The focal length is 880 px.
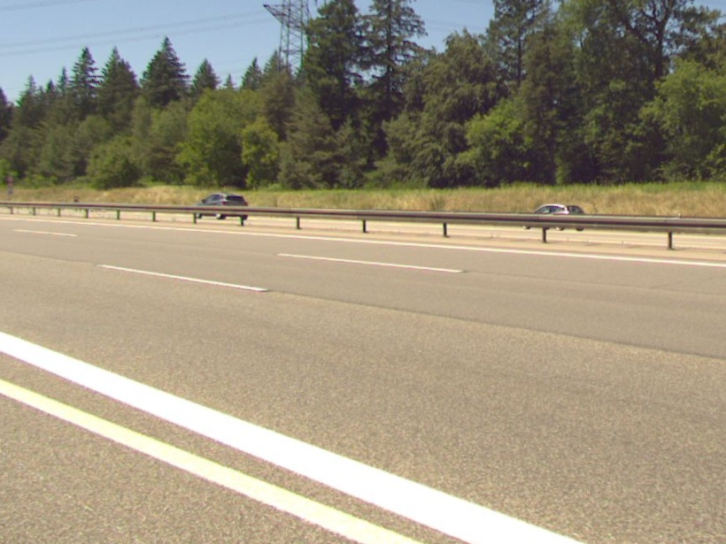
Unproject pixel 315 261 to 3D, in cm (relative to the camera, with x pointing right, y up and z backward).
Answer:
(-87, 22, -1819)

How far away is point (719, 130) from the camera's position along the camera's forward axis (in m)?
64.7

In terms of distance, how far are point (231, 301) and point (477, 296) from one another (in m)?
3.19

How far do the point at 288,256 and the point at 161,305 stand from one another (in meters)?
8.25

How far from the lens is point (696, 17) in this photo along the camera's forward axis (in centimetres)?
7384

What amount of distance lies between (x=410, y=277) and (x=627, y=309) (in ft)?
16.1

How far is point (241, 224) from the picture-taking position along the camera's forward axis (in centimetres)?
3579

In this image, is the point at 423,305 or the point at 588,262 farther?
the point at 588,262

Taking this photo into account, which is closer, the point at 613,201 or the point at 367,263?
the point at 367,263

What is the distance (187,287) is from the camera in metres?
13.9

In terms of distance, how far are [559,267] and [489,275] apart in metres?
1.93

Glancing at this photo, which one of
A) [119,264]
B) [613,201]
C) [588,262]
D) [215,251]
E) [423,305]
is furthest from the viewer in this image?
[613,201]

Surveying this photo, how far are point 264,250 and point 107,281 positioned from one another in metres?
6.77

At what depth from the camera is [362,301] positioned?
11530mm

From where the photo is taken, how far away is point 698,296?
11.0m

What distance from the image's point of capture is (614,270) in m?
14.7

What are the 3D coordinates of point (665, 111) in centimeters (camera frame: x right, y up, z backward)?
(2483, 1270, -6911)

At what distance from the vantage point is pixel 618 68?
75390 mm

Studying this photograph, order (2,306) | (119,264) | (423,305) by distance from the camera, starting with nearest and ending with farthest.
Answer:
(423,305) < (2,306) < (119,264)

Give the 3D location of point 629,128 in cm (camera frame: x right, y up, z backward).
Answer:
(2280, 1184, -7281)

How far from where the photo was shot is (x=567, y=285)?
41.5 ft

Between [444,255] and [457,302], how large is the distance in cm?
790

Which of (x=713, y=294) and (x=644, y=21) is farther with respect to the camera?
(x=644, y=21)
